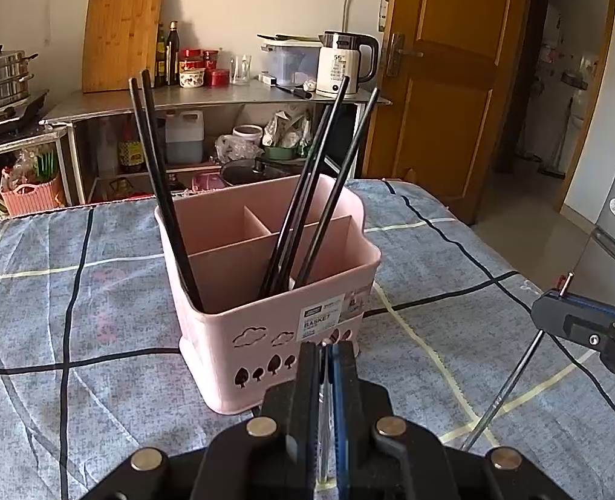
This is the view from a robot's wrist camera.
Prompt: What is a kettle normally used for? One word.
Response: Boiling

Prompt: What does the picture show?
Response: A pink plastic basket holding black chopsticks stands on a cloth-covered table in a kitchen, with a gripper in front of it.

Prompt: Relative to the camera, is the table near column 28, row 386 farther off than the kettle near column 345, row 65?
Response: no

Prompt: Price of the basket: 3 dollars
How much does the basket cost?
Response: 3 dollars

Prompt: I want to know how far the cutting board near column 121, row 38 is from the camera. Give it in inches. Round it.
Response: The camera is 45 in from the cutting board near column 121, row 38.

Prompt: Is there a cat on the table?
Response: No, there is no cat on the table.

